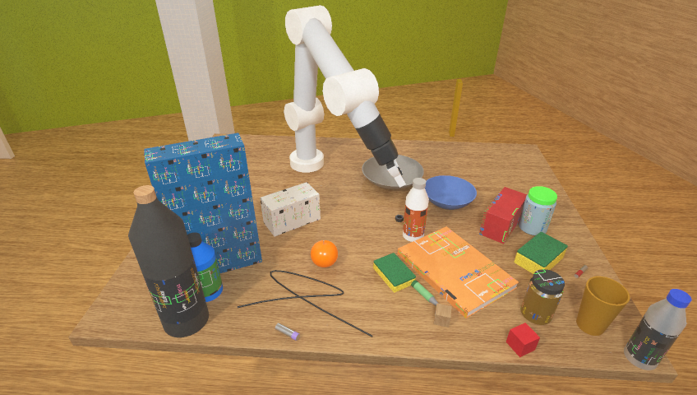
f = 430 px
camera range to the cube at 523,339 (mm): 773
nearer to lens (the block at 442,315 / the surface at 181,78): block at 442,315
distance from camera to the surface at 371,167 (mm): 1298
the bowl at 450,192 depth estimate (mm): 1213
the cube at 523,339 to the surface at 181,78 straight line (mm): 2011
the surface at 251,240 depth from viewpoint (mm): 941
